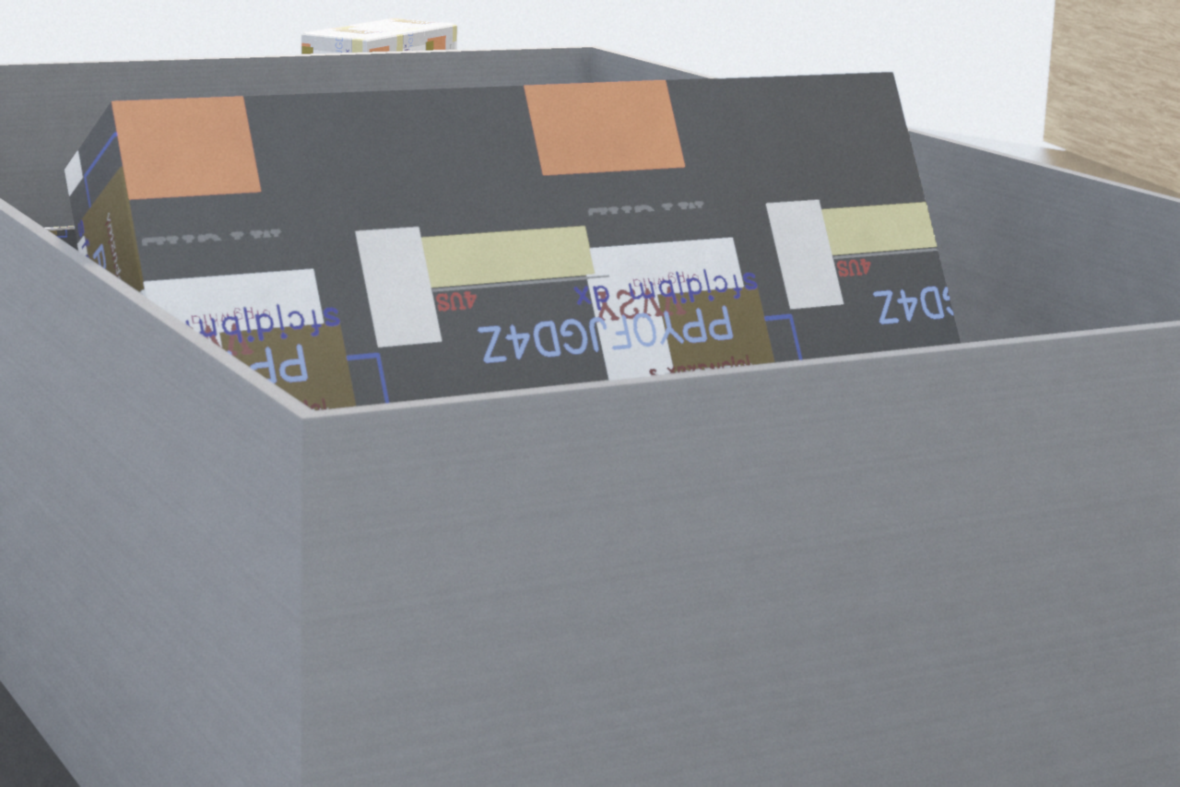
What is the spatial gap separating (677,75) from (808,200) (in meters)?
0.308

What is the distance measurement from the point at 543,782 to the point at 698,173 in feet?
1.004

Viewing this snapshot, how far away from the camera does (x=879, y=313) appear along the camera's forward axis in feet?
2.841

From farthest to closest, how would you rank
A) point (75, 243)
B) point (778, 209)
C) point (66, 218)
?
point (66, 218) → point (75, 243) → point (778, 209)

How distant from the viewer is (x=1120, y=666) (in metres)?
0.690

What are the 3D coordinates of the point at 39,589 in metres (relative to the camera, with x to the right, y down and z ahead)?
(-0.178, 0.063, 0.770)

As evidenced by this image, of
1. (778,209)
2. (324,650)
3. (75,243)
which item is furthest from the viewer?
(75,243)

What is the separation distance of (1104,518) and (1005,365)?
63mm

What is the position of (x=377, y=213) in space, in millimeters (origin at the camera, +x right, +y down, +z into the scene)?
(-70, -60, 789)

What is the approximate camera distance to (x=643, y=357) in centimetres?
81.8

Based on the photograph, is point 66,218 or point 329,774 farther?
point 66,218

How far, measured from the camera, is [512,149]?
32.19 inches

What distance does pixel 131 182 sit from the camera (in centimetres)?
75.4

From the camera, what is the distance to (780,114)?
871 millimetres

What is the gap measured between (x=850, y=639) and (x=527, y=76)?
0.632 meters

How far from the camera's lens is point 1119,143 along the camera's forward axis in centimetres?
573.2

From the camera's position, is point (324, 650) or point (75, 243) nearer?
point (324, 650)

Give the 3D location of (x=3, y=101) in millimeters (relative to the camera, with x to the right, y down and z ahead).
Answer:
(-269, -134, 1095)

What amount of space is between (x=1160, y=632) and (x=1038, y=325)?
0.845 ft

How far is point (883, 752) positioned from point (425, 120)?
0.916ft

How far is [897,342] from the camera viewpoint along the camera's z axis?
866mm

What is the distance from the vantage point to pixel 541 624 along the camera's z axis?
1.940 ft
